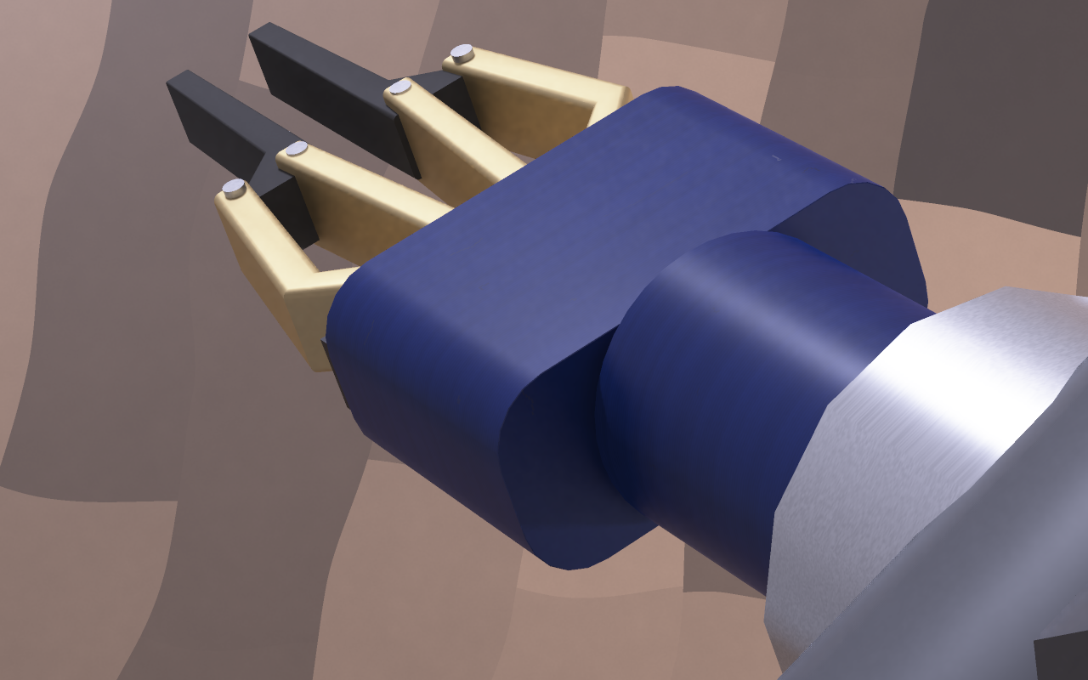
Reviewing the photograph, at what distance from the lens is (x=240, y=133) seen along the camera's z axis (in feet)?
2.737

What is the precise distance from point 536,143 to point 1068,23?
485 mm

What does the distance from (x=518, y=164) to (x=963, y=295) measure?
0.482m

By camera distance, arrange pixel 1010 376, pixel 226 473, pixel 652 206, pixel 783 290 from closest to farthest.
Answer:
pixel 1010 376
pixel 783 290
pixel 652 206
pixel 226 473

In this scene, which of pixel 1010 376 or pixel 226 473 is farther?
pixel 226 473

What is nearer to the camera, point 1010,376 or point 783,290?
point 1010,376

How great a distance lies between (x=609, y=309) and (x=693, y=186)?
0.037m

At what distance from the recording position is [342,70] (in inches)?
33.21

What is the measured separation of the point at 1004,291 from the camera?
65.2 centimetres

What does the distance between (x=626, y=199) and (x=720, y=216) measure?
0.072ft

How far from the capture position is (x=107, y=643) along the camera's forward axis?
1215mm

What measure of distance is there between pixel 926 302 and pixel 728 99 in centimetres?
52.4

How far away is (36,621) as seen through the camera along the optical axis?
3.991 feet

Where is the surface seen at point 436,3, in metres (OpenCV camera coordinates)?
(-0.033, -0.103, 1.273)

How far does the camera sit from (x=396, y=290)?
74.2 cm

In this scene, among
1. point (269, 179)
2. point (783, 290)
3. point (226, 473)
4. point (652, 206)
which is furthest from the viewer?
point (226, 473)

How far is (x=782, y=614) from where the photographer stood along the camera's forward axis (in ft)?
2.116

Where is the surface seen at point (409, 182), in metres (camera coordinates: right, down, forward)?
(-0.041, -0.048, 1.257)

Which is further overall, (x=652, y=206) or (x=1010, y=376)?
(x=652, y=206)

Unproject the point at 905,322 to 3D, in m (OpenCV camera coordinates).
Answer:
(0.059, -0.003, 0.676)

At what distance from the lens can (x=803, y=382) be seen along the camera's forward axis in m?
0.669

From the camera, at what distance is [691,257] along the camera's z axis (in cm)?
70.7

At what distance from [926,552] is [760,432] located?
0.261 feet
